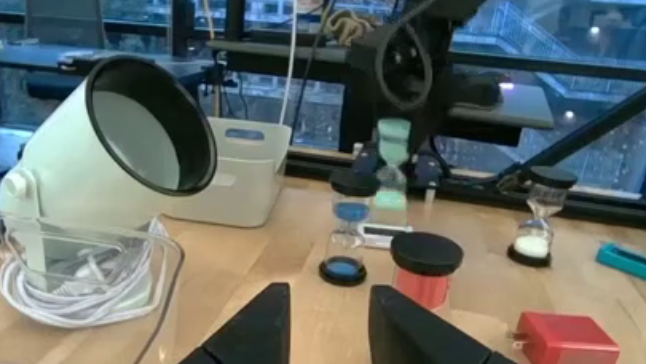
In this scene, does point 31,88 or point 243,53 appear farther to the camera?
point 31,88

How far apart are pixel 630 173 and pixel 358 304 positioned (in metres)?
0.57

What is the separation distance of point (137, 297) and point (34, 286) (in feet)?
0.25

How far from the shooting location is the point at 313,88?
130.4 cm

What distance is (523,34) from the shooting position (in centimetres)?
280.9

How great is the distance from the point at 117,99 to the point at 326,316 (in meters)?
0.24

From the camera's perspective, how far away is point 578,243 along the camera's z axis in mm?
653

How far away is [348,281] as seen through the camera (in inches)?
19.04

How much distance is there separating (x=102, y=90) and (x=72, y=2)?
349.0 centimetres

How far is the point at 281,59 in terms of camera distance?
120.1 cm

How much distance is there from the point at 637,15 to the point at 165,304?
309.4 cm

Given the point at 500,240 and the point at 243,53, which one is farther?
the point at 243,53

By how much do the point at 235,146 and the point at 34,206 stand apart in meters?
0.38

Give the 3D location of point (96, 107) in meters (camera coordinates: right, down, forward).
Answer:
(-0.166, -0.054, 0.368)

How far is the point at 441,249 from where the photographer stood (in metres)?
0.34

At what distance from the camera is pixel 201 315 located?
0.41 meters

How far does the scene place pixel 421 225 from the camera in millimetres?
648

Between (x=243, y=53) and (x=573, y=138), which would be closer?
(x=573, y=138)

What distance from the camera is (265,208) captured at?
59.0cm

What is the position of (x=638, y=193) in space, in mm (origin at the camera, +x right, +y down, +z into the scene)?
(461, 19, 795)

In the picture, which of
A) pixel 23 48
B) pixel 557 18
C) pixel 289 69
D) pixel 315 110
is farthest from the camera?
pixel 557 18

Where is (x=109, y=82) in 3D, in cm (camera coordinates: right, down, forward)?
(-15.4, -7.2, 36.4)

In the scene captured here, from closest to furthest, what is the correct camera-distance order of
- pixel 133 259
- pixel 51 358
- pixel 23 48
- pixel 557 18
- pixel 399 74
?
pixel 51 358, pixel 133 259, pixel 399 74, pixel 23 48, pixel 557 18
